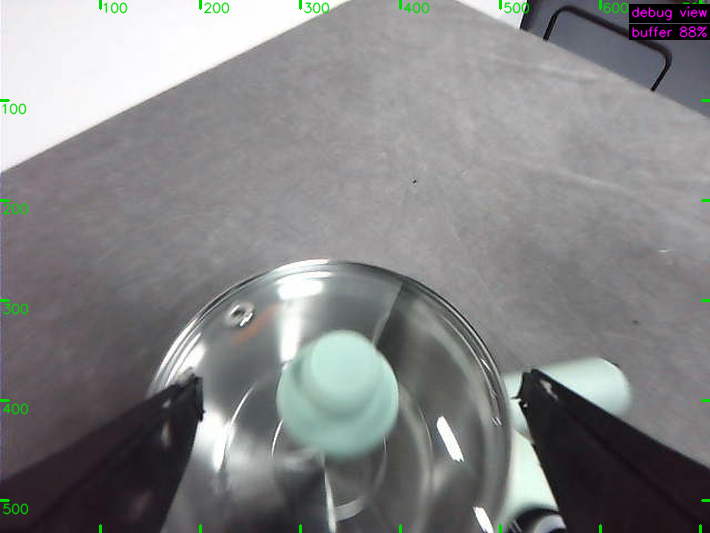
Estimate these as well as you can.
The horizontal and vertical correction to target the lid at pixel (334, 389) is 0.01m to the left and 0.04m down.
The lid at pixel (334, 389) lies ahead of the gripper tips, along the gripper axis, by 0.06m.
